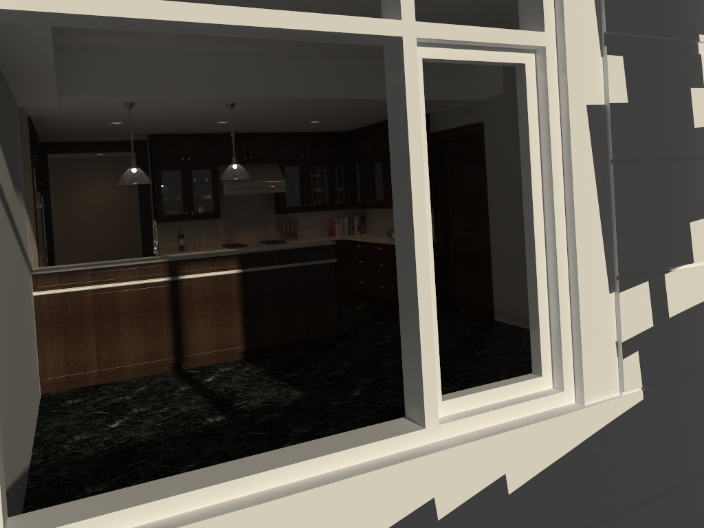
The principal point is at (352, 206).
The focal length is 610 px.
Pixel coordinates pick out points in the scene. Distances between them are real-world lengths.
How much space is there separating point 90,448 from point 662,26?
4.23m

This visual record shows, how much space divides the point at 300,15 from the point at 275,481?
1.64 m

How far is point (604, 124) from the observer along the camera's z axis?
2.77 metres

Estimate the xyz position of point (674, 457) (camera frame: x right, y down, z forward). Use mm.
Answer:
(1569, 1219, 2950)

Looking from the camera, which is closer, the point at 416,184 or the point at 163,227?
the point at 416,184

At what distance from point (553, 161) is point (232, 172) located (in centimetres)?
403

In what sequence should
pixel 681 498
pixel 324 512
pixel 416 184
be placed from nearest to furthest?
1. pixel 324 512
2. pixel 416 184
3. pixel 681 498

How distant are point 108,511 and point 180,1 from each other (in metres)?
3.36

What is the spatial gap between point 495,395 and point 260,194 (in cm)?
724

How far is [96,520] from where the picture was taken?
1863mm

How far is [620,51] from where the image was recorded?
2.79m

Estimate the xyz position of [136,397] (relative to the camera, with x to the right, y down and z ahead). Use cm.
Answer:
(-180, 159, 506)

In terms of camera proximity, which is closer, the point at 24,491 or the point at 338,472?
the point at 338,472

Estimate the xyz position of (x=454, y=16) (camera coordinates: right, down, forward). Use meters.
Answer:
(0.84, -1.57, 5.02)

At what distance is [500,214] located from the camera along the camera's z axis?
6.93 metres

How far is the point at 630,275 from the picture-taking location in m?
2.83

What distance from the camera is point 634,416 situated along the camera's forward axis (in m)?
2.82

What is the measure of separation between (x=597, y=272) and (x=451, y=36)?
1248 mm

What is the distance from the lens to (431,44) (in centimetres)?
249

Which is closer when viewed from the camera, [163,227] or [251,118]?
[251,118]

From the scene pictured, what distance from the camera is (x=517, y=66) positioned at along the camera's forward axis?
276 centimetres

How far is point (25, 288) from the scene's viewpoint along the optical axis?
14.8 ft

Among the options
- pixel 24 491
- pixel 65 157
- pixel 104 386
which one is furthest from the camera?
pixel 65 157
